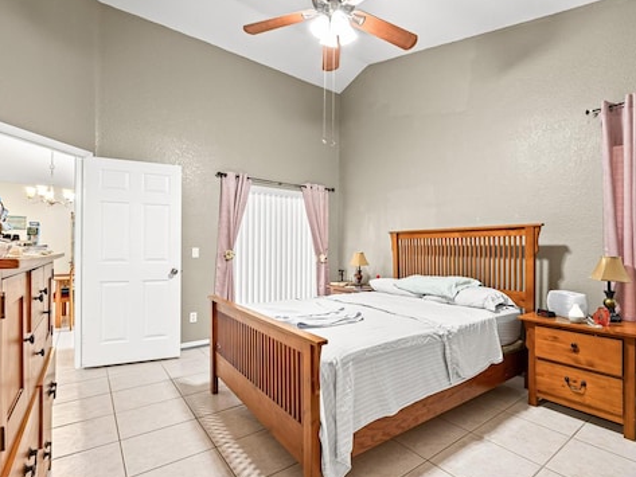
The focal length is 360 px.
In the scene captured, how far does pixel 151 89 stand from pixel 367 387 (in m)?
3.97

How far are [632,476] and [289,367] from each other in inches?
75.6

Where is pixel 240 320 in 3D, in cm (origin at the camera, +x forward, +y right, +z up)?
(254, -52, -57)

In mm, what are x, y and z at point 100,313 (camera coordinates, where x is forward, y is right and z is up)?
(3761, -2119, -749)

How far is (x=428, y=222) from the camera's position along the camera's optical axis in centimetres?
403

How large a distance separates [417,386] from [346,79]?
15.2 ft

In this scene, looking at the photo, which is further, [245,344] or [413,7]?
[413,7]

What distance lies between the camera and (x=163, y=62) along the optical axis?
4.25 m

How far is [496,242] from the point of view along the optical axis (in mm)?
3247

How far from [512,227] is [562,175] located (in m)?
0.60

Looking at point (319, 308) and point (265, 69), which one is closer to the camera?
point (319, 308)

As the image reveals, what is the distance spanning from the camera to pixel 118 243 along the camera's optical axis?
386 cm

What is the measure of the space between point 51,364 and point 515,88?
4083mm

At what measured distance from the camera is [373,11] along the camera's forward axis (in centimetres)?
366

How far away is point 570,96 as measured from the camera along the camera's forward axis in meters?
2.84

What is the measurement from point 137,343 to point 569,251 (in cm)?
422

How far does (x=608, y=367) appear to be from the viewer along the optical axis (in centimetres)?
214

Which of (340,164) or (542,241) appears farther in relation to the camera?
(340,164)

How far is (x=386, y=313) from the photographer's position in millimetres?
2638

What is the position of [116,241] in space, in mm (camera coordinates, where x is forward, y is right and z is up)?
(3852, -2010, -32)

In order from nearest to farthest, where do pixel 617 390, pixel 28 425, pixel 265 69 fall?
pixel 28 425 → pixel 617 390 → pixel 265 69

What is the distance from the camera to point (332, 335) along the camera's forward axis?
2031 mm

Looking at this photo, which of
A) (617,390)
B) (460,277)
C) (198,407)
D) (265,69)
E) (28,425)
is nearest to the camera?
(28,425)
